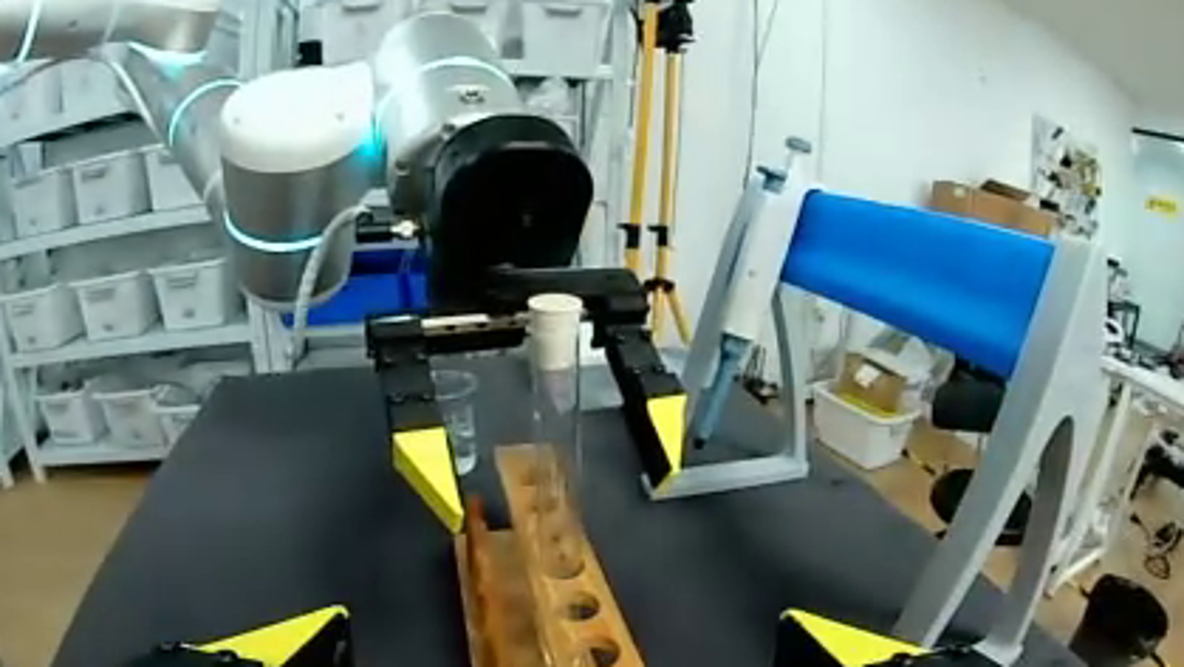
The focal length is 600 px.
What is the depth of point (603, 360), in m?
0.666
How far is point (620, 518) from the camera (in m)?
0.481
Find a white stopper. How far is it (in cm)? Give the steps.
Location: (552, 312)
Edge pixels: (555, 295), (555, 368)
Apparent span = 368 - 295 = 73 px
Actual span ~ 2.9 cm
Depth = focal length * actual span / apparent span = 600 * 2.9 / 73 = 23.8 cm
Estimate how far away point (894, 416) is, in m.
2.041
